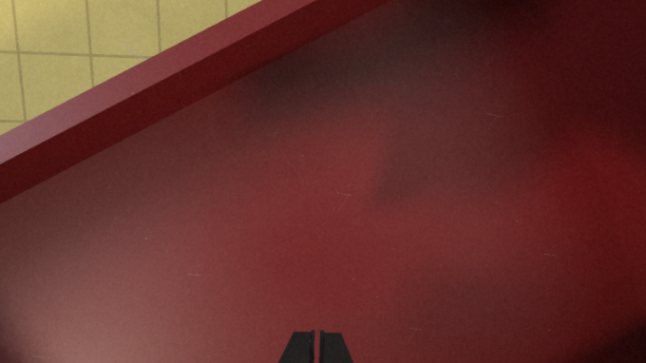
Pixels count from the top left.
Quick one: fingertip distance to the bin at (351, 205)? Around 4.6 cm
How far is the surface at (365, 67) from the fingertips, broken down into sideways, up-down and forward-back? Right: 1.3 cm / up: 5.0 cm / forward: 5.8 cm
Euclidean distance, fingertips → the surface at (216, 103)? Around 7.1 cm
